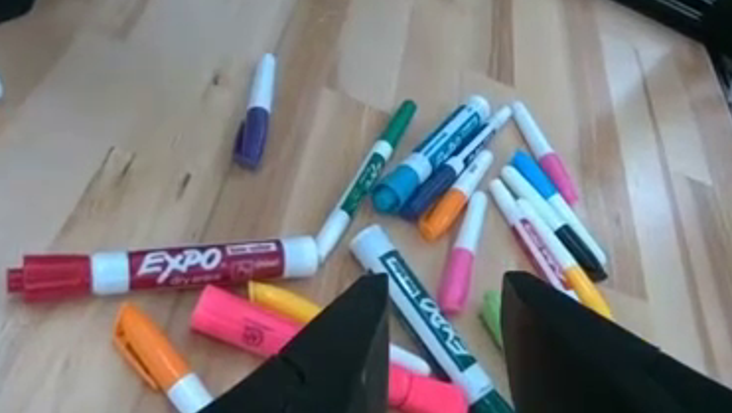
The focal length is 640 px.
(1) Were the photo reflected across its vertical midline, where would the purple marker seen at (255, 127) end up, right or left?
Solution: right
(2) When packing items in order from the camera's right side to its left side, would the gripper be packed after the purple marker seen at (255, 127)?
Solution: no
